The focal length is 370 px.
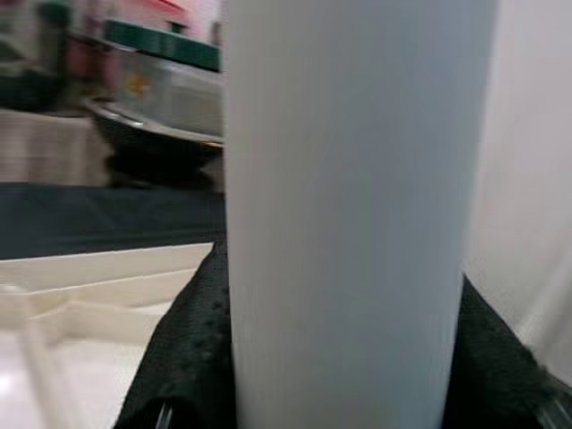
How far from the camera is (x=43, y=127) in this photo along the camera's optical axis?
0.861 metres

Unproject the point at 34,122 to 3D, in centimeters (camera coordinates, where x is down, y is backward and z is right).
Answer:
(-21.2, -84.8, -60.9)

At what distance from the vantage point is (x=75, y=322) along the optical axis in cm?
28.0

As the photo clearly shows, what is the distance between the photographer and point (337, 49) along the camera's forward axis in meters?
0.051

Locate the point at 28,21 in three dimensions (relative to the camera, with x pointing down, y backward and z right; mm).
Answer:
(-426, -801, -588)

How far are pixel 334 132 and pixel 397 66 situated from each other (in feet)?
0.042

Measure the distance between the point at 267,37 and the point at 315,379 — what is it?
0.053 meters

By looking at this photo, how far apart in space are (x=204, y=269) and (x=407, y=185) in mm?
44

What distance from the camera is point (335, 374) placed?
0.056m

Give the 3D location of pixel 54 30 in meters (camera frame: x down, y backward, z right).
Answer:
(-0.425, -0.840, -0.557)

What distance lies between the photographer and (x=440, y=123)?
56mm

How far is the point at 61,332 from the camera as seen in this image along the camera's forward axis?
27.2cm

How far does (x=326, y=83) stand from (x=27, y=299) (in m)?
0.311

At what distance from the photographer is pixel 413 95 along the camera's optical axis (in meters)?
0.053

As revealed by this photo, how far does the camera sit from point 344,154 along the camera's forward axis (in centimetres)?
5.5

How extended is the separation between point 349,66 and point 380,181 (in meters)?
0.018

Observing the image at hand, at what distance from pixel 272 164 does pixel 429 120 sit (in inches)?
0.99

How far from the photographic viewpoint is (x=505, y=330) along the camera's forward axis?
64 millimetres
